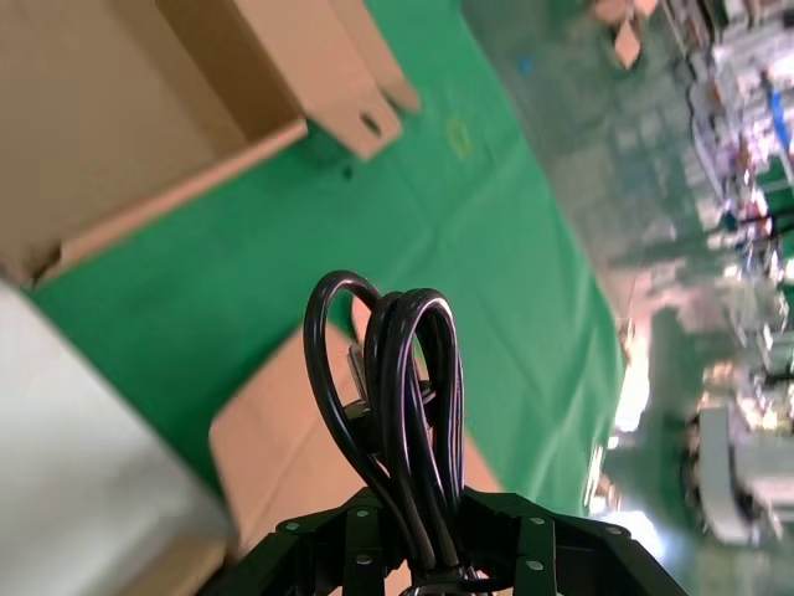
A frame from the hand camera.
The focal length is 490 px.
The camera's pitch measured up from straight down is 48 deg.
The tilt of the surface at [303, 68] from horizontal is 20 deg.
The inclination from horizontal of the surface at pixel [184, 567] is 84 deg.
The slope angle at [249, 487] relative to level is 23 deg.
